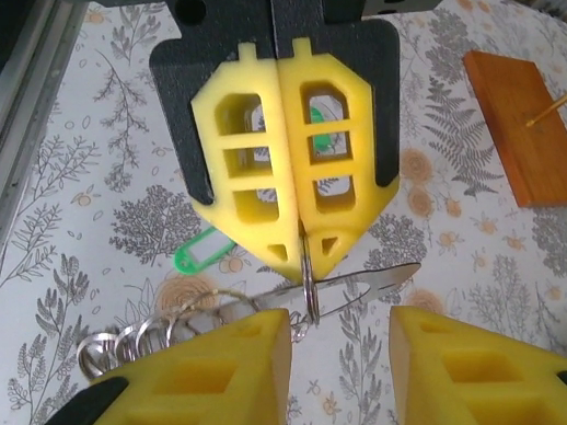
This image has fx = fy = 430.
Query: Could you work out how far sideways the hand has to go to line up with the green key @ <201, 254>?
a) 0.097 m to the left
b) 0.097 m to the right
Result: a)
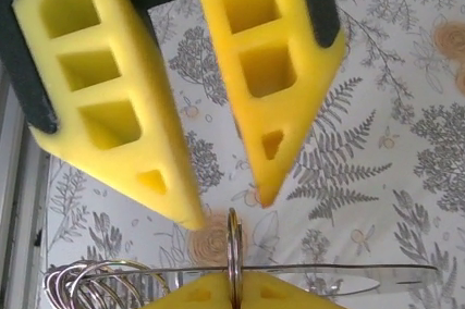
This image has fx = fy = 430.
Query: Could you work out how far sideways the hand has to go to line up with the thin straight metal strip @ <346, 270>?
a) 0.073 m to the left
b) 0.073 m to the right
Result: b)
